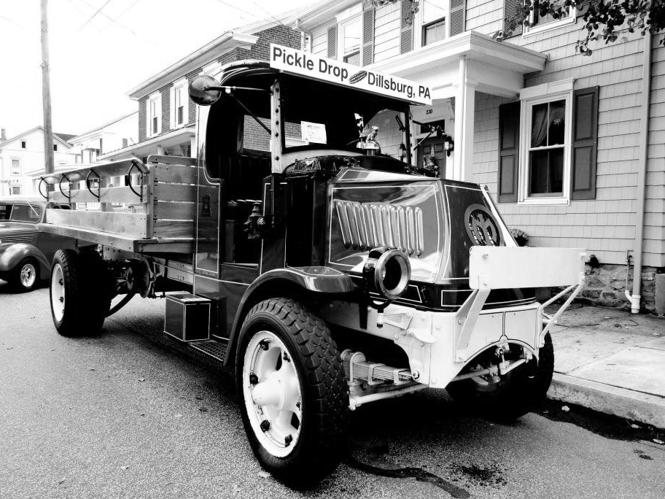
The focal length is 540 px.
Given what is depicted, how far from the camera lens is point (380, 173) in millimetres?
3339

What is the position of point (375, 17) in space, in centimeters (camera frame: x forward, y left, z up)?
(1183, -93, 510)

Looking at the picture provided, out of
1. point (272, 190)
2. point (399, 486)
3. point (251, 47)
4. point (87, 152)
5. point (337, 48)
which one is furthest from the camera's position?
point (87, 152)

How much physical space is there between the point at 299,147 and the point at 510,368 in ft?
6.88

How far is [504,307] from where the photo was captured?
3.09m

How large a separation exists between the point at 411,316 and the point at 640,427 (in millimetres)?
2400

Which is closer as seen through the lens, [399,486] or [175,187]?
[399,486]

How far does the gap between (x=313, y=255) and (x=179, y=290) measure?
8.30 ft

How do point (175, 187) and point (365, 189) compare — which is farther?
point (175, 187)

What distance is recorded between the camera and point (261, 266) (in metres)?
3.94

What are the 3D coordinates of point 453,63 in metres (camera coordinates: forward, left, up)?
(8.28, -1.85, 2.86)

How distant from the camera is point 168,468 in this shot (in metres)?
3.08

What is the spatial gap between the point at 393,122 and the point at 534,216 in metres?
4.75

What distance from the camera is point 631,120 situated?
310 inches

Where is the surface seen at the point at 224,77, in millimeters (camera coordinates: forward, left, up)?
(3970, 803, 1271)

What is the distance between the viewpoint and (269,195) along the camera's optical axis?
12.3 ft

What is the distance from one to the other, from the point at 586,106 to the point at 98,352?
770 cm

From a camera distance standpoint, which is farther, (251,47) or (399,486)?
(251,47)

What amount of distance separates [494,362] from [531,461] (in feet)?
2.34

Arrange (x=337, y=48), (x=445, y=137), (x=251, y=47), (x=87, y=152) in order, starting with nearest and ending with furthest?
(x=445, y=137) → (x=337, y=48) → (x=251, y=47) → (x=87, y=152)

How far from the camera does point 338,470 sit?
3.10m

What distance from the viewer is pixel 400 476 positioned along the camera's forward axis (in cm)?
305

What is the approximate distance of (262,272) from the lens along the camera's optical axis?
3.94 m
